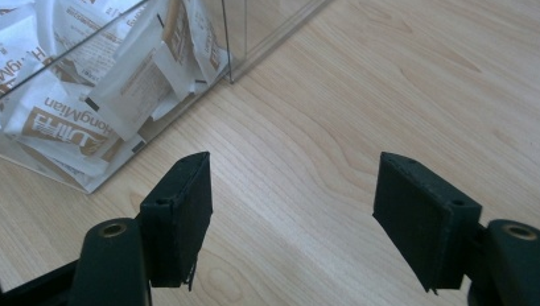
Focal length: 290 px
<question>what is distance of point (342, 154) to the camera
(Unit: mm)</question>
<answer>Approximately 218 mm</answer>
<question>In this picture, how far from the camera is the box wall at (267, 27)? (Unit: mm)</question>
<answer>Approximately 265 mm</answer>
<question>Point (73, 74) closer than point (170, 255)? (Y/N)</question>
<answer>N</answer>
<question>Estimate depth: point (262, 115). (Unit: mm)</question>
<answer>Approximately 230 mm</answer>
<question>depth from camera for point (336, 137)
(Unit: mm)</question>
<answer>Approximately 224 mm</answer>
